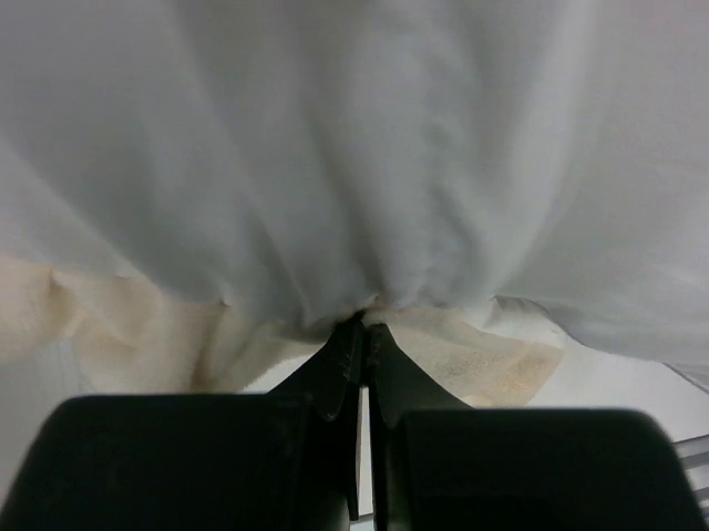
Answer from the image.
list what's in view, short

grey-white fabric, cream cloth, black gripper jaws, pale surface

Tell me the distance from the viewpoint to pixel (372,167).

5.3 inches

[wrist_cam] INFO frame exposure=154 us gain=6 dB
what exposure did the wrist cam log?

The log shows an exposure of 154 us.

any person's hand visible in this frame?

No, there's no human hand in the frame.

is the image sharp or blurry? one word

Blurry

Please report the distance between the lens and the point at (355,145).

5.2 inches

From where the camera sits, does pixel (133,118) lie nearer than pixel (300,341)? True or false?

true

